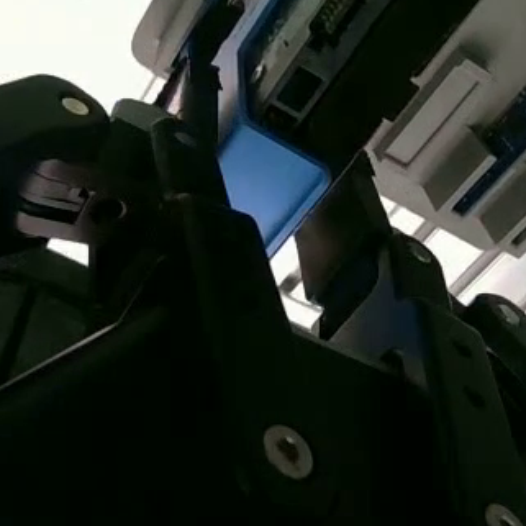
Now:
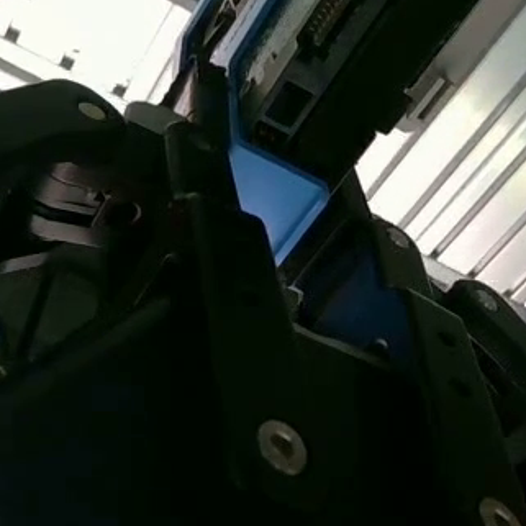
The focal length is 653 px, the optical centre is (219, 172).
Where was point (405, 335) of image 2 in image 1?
on the gripper
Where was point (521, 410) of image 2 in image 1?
on the gripper
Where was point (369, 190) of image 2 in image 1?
hidden
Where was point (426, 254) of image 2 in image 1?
hidden
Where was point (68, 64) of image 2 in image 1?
hidden
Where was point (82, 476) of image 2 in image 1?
on the gripper
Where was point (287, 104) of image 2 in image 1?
moved
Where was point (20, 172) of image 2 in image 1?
on the gripper
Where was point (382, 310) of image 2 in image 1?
on the gripper
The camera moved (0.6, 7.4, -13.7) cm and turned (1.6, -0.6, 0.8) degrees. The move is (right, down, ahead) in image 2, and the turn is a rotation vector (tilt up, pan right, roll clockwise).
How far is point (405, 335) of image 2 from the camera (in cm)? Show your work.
Match in image 1: it moves with the camera, so can't triangulate
Depth by eye ≈ 9.5 cm
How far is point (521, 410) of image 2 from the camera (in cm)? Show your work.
Match in image 1: it moves with the camera, so can't triangulate
Depth by eye ≈ 10.2 cm
